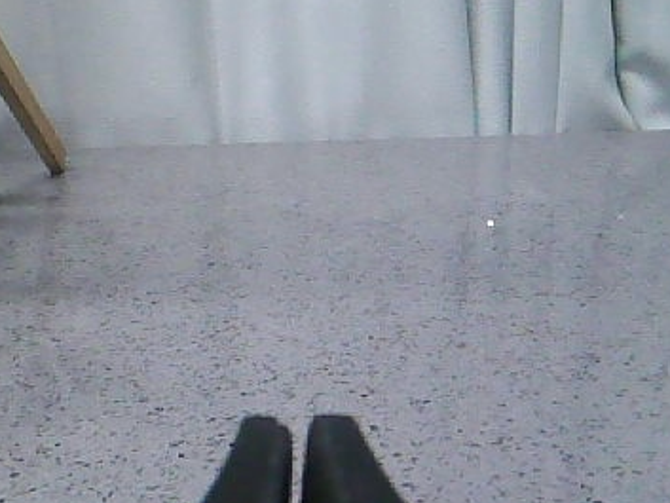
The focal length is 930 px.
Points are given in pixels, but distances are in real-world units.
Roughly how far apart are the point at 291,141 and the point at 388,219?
205 millimetres

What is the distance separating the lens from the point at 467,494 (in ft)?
0.952

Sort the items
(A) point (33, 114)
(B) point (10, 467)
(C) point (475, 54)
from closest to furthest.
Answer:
1. (B) point (10, 467)
2. (A) point (33, 114)
3. (C) point (475, 54)

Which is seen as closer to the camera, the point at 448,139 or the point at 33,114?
the point at 33,114

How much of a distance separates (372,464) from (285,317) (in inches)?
12.29

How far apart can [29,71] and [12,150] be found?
64 mm

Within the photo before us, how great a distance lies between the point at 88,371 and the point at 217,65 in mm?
376

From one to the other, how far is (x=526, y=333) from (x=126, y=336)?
16.8cm

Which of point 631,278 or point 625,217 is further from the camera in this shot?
point 625,217

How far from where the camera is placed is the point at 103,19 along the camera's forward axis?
675 millimetres

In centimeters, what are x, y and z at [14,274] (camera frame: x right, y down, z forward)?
(-16.4, 1.2, 47.4)

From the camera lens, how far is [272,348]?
386 mm

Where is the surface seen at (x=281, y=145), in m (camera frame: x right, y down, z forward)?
(-0.040, -0.081, 0.705)

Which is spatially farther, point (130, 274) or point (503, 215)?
point (503, 215)

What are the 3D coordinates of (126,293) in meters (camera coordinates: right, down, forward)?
(-0.100, 0.020, 0.446)

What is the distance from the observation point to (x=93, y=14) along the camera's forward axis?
26.50 inches

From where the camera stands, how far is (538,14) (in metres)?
0.673

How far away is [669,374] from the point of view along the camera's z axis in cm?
35.5

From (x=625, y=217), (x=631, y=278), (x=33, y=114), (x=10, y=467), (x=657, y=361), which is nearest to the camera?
(x=10, y=467)

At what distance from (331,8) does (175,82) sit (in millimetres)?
129

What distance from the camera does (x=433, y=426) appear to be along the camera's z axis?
0.326m

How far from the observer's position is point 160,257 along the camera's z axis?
490 millimetres

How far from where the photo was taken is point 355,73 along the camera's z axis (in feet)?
2.288
